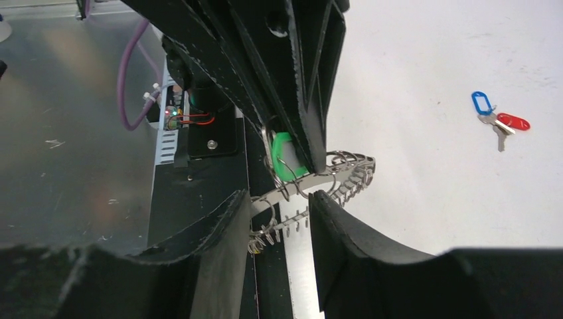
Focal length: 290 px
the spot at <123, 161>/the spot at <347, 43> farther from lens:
The spot at <347, 43>.
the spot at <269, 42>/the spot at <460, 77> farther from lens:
The spot at <460, 77>.
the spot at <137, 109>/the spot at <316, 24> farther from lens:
The spot at <137, 109>.
